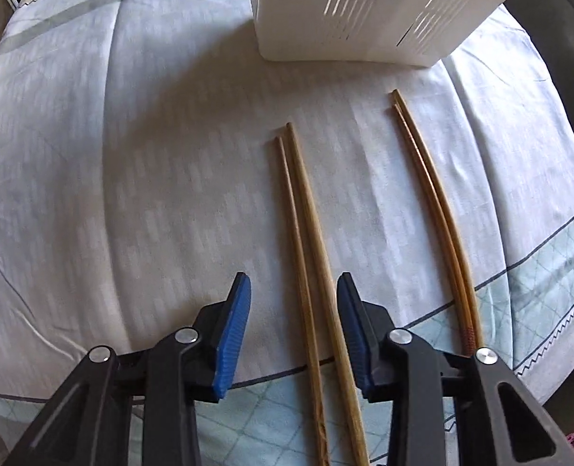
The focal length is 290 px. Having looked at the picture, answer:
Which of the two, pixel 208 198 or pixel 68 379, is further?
pixel 208 198

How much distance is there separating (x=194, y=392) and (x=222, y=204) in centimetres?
9.4

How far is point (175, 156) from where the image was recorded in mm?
141

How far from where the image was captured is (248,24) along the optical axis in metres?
0.15

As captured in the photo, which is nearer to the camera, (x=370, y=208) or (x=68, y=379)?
(x=68, y=379)

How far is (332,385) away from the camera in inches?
5.48

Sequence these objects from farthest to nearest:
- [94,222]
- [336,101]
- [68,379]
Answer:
[336,101]
[94,222]
[68,379]

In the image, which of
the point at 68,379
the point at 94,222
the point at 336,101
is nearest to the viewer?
the point at 68,379

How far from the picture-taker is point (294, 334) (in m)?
0.14

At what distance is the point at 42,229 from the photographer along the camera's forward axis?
12.5 cm

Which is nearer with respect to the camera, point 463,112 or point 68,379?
point 68,379

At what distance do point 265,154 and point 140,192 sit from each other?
69mm

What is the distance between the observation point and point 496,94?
7.16 inches

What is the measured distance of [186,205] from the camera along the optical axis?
139mm

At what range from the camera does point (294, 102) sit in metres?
0.15

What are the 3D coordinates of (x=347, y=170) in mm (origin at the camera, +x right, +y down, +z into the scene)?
(33, -33, 153)

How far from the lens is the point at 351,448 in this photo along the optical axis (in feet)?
0.45

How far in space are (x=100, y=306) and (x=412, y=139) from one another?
0.20 meters

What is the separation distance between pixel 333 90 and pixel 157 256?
0.14m

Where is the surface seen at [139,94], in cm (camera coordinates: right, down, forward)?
(-8.7, -7.9, 14.1)

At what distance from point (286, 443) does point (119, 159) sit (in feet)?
0.59

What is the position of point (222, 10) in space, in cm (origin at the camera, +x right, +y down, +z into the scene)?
(-4.6, -15.1, 15.4)

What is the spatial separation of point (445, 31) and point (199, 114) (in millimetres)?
155
